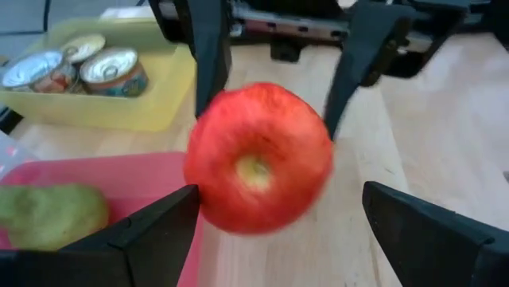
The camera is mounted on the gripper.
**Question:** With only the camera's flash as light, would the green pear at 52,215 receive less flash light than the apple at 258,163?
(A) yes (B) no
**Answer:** A

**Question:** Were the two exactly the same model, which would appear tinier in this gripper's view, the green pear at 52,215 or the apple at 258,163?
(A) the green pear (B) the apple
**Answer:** A

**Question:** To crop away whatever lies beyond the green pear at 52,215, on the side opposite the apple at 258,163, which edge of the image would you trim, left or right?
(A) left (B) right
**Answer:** A

